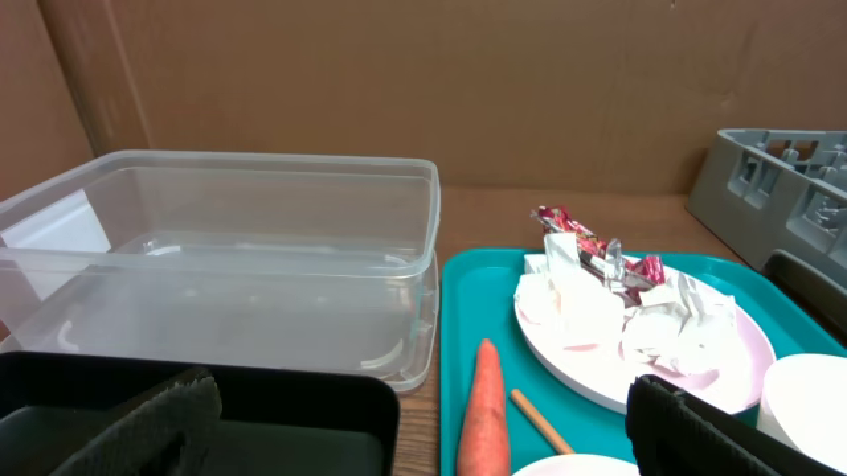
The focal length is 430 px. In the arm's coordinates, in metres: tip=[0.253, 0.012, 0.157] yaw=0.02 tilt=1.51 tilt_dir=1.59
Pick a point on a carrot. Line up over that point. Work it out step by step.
Carrot: pixel (483, 410)
Spot straight below the gripper: below the picture
Error right in the picture: about 0.041 m
Error up in the picture: about 0.108 m
Picture right, in the arm's axes = (cos(yaw), sin(yaw)) = (cos(0.02), sin(0.02)) = (1.000, 0.020)
Picture up, in the arm's axes = (-sin(yaw), cos(yaw)) = (-0.020, 1.000)
Move = error right * picture right + error up * picture up = 0.041 * (1.000, 0.020) + 0.108 * (-0.020, 1.000) = (0.039, 0.109) m
Goal = tip + move = (0.253, 0.012) + (0.039, 0.109) = (0.292, 0.121) m
Length of the move = sqrt(0.039^2 + 0.109^2) = 0.116 m
Lined up to begin with (within 0.02 m)? 0.116 >= 0.02, so no
